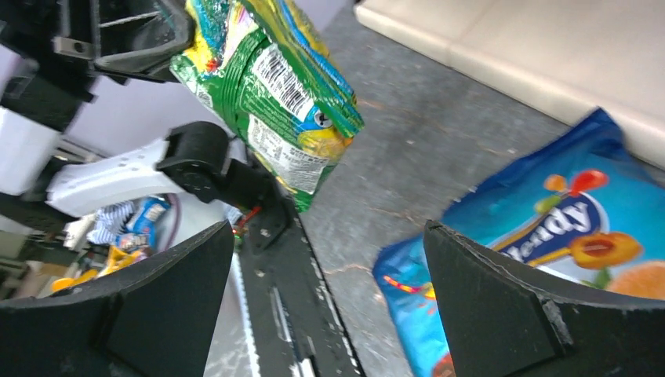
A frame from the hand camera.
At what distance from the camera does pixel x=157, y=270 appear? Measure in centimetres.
8.9
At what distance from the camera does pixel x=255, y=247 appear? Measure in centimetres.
45.4
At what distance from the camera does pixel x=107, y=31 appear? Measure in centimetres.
21.1
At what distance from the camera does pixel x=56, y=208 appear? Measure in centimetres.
46.6
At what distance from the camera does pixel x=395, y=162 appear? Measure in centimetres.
36.1
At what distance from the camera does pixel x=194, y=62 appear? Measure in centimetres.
18.6
